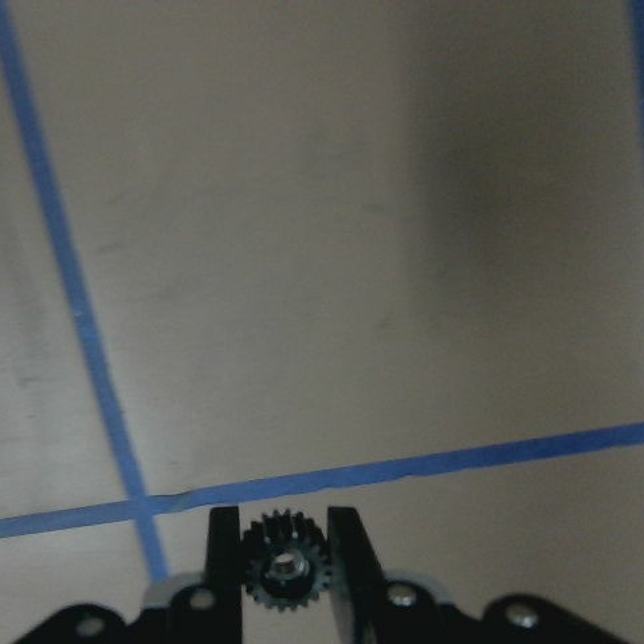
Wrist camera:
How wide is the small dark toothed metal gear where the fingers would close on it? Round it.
About 0.02 metres across.

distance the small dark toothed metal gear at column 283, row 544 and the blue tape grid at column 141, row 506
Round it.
Around 0.16 metres, point to point.

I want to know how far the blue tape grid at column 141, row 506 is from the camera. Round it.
Around 0.29 metres.

